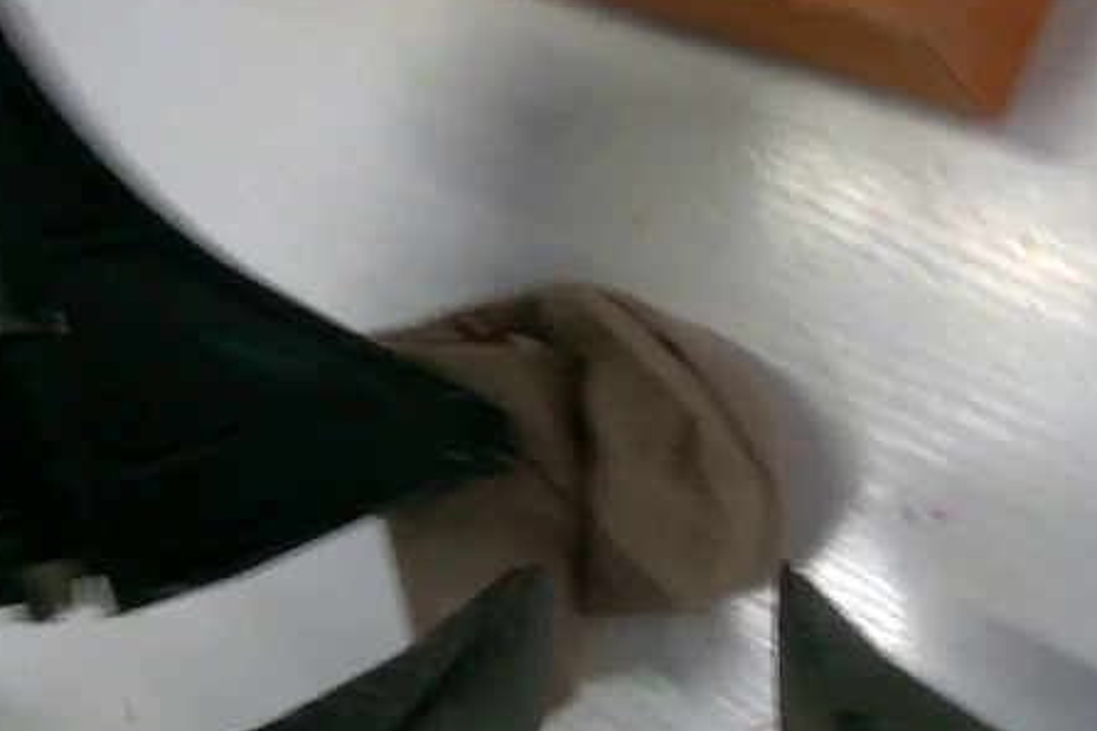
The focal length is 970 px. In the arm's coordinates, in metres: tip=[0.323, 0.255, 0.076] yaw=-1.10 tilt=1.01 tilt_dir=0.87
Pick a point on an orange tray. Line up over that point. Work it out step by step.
Orange tray: at (869, 3)
Going straight down, the gripper lands at: (822, 569)
Offset right in the image ≈ 0.032 m
Offset up in the image ≈ 0.088 m
Image right, in the arm's axes = (cos(yaw), sin(yaw)) = (cos(-1.10), sin(-1.10)) = (0.454, -0.891)
Image up, in the arm's axes = (-sin(yaw), cos(yaw)) = (0.891, 0.454)
Move = offset right * image right + offset up * image up = 0.032 * (0.454, -0.891) + 0.088 * (0.891, 0.454) = (0.093, 0.011) m
Goal = tip + move = (0.323, 0.255) + (0.093, 0.011) = (0.416, 0.266) m
Length of the move = sqrt(0.093^2 + 0.011^2) = 0.094 m
Already lined up (within 0.02 m)? 0.094 >= 0.02, so no
